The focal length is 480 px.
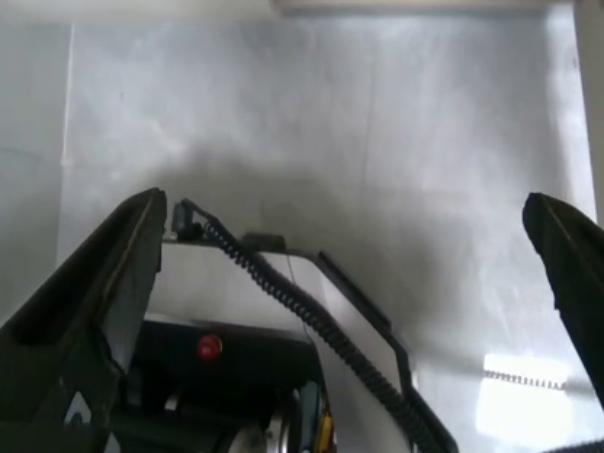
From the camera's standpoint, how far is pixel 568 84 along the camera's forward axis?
69.4 cm

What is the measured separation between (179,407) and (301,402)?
0.502 ft

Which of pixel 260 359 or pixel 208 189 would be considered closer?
pixel 260 359

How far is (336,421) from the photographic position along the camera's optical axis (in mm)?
529

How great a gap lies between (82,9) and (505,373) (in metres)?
0.845

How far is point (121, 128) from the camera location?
882 millimetres

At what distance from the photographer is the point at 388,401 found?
51.6 centimetres

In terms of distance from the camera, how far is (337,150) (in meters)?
0.780

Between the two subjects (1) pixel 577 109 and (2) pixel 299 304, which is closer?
(2) pixel 299 304

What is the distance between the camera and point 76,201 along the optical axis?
911 millimetres

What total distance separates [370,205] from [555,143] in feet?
0.951

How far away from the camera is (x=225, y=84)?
82.7cm

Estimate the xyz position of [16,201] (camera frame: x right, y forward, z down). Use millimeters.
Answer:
(-489, 823, -44)

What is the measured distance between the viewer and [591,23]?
548 mm

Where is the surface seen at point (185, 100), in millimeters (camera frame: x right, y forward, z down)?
(-208, 847, -224)

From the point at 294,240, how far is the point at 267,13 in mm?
352

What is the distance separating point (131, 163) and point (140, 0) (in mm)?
304

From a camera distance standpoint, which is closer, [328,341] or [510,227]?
[328,341]

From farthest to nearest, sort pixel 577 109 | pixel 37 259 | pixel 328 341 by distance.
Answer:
1. pixel 37 259
2. pixel 577 109
3. pixel 328 341

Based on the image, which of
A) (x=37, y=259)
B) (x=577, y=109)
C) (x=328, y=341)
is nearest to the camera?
(x=328, y=341)

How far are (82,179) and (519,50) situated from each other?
0.793 meters

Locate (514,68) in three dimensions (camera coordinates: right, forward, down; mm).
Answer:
(324, 713, -241)

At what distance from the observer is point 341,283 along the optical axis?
0.558 meters
